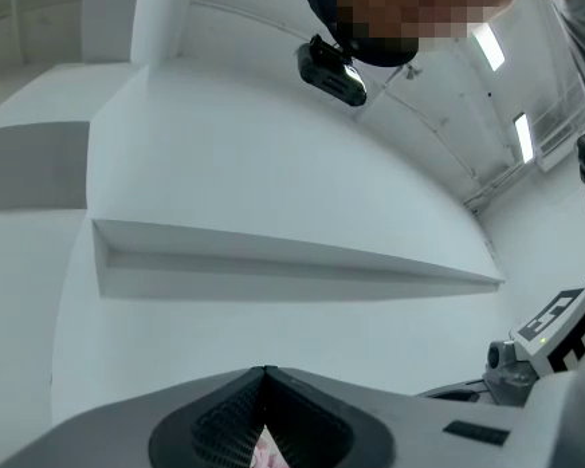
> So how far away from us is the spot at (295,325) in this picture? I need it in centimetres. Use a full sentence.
The depth of the spot at (295,325) is 61.7 centimetres.
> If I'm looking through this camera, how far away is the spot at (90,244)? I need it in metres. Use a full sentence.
The spot at (90,244) is at a depth of 0.338 metres.
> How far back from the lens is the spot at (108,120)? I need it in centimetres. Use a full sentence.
From the lens, the spot at (108,120) is about 36.8 centimetres away.
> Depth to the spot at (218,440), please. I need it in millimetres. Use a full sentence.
The range from the camera to the spot at (218,440) is 46 millimetres.
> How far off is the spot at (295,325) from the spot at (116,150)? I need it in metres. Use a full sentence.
The estimated distance from the spot at (295,325) to the spot at (116,150) is 0.774 metres.
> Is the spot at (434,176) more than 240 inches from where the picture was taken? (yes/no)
No.
